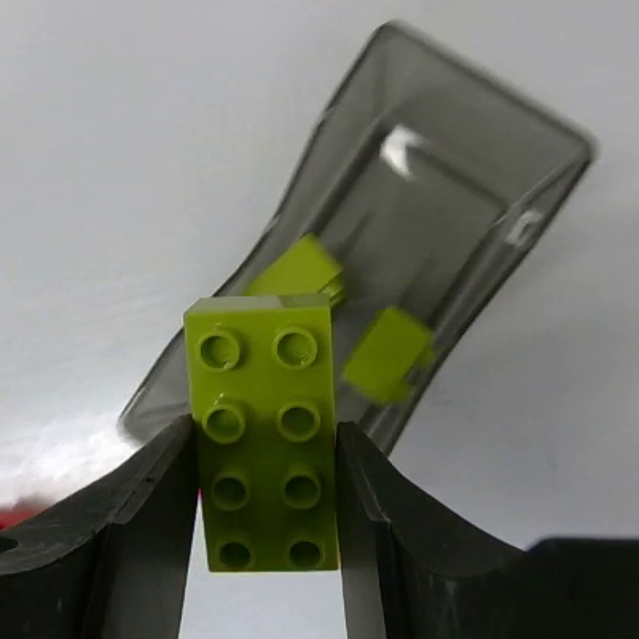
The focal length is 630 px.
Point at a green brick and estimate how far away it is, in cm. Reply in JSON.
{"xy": [262, 359], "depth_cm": 12.9}
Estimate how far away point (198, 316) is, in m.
0.13
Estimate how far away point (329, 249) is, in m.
0.26
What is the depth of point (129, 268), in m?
0.27
